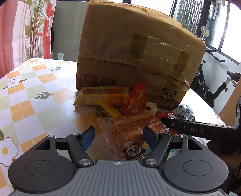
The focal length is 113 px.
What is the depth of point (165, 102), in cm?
28.8
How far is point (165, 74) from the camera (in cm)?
24.1
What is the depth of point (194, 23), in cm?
138.0
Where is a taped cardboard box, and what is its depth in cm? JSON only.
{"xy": [135, 57], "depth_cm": 22.0}
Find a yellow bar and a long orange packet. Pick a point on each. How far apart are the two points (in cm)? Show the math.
Yellow bar: at (107, 108), depth ≈ 18.8 cm
Long orange packet: at (102, 96), depth ≈ 22.4 cm
Difference across the image ≈ 2.6 cm
Depth difference = 22.4 - 18.8 = 3.6 cm
Straight-line distance = sqrt(difference across the image^2 + depth difference^2) = sqrt(2.6^2 + 3.6^2) = 4.4 cm
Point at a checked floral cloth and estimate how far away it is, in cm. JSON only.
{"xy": [30, 93], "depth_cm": 22.1}
